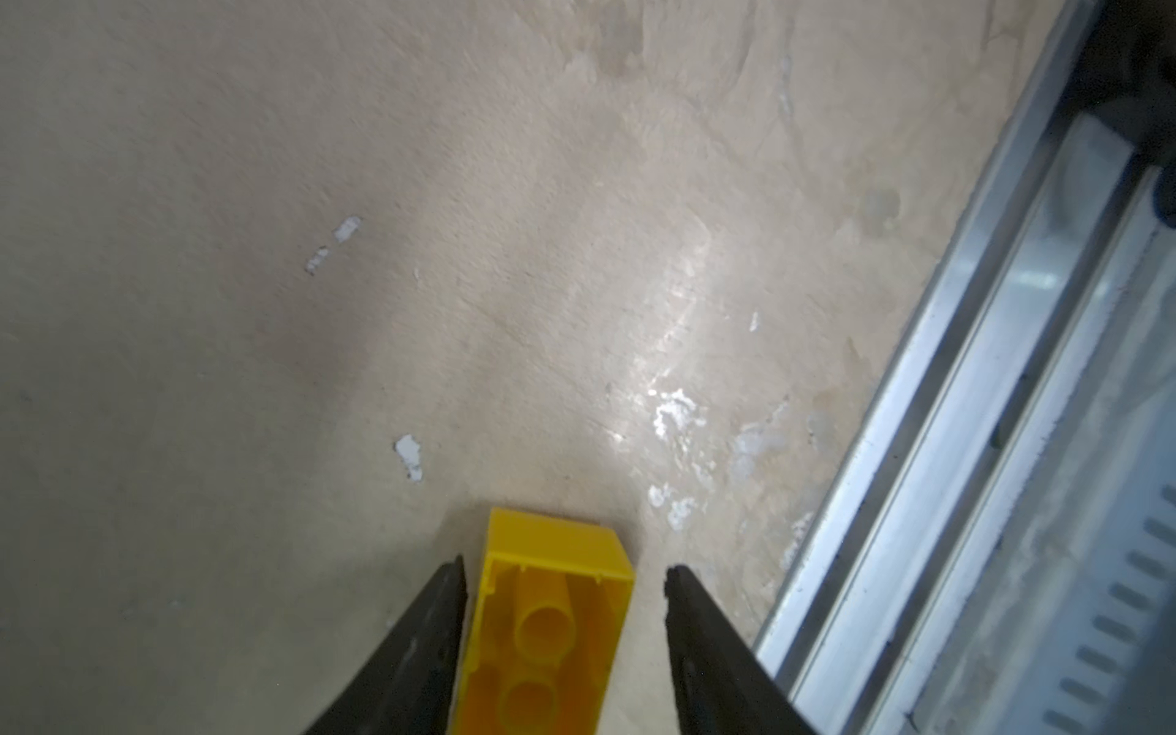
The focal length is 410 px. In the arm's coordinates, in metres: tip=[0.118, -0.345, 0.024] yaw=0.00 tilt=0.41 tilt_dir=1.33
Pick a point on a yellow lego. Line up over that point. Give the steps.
Yellow lego: at (573, 565)
Where the gripper would land: (565, 594)
Offset right in the image ≈ 0.001 m
Offset up in the image ≈ 0.011 m
Image right, in the arm's axes = (cos(yaw), sin(yaw)) = (cos(0.00), sin(0.00)) = (1.000, 0.000)
Image up, in the arm's axes = (-sin(yaw), cos(yaw)) = (0.000, 1.000)
Move = offset right * image right + offset up * image up = 0.001 * (1.000, 0.000) + 0.011 * (0.000, 1.000) = (0.001, 0.011) m
Target = tip + move = (0.118, -0.345) + (0.001, 0.011) = (0.119, -0.334) m
Distance to move = sqrt(0.001^2 + 0.011^2) = 0.011 m
Lined up before moving (within 0.02 m)? 0.011 < 0.02, so yes
